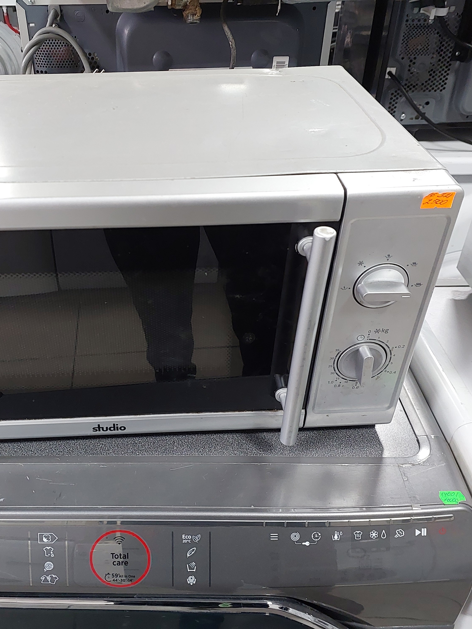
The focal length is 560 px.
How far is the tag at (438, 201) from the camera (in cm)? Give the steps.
Edges: (422, 200), (453, 199)
Physical size: about 2.2 cm
Size in pixels = sqrt((453 - 422)^2 + (200 - 199)^2) = 31 px
Depth = focal length * physical size / size in pixels = 560 * 2.2 / 31 = 39.7 cm
